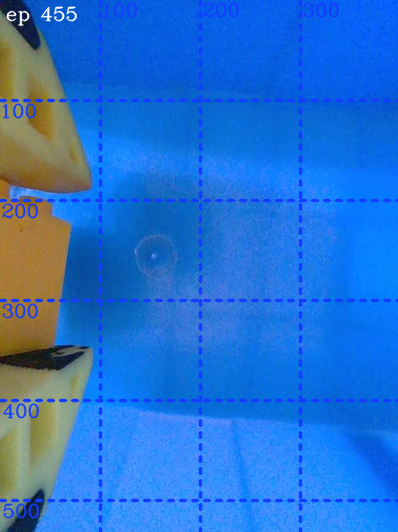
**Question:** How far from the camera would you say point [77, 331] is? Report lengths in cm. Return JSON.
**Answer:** {"answer_cm": 13.0}

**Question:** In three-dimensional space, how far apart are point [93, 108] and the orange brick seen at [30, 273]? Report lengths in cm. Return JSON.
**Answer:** {"answer_cm": 7.4}

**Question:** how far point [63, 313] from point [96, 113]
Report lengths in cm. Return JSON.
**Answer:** {"answer_cm": 7.8}

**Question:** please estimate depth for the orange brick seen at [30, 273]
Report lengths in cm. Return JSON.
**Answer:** {"answer_cm": 8.2}

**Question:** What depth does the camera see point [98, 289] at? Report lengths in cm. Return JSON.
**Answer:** {"answer_cm": 12.8}

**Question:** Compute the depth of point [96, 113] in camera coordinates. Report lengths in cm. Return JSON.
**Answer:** {"answer_cm": 12.4}

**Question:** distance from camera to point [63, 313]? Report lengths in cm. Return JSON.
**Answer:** {"answer_cm": 12.9}

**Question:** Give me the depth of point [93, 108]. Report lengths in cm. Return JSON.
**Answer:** {"answer_cm": 12.4}

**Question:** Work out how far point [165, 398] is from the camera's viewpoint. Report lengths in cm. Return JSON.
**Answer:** {"answer_cm": 13.1}

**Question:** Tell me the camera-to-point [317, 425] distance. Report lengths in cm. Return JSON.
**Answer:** {"answer_cm": 13.1}

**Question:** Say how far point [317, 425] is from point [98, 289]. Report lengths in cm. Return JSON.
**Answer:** {"answer_cm": 10.4}

